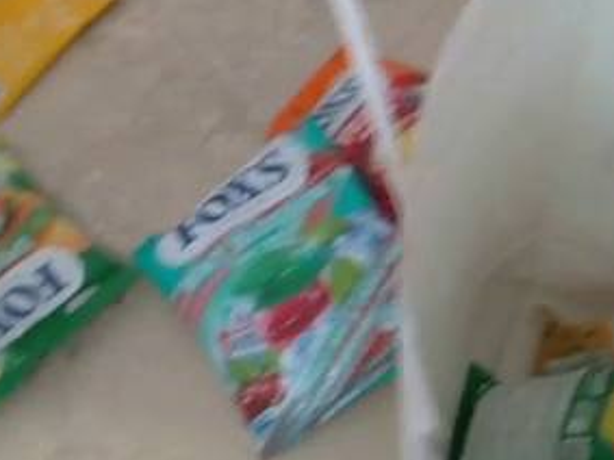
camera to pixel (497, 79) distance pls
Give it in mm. about 287 mm
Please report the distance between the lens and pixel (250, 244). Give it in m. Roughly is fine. about 0.46 m
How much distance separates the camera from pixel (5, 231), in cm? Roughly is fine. about 50 cm
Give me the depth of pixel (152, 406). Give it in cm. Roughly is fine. about 46 cm
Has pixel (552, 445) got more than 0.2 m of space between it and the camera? yes
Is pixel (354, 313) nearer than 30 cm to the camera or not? no
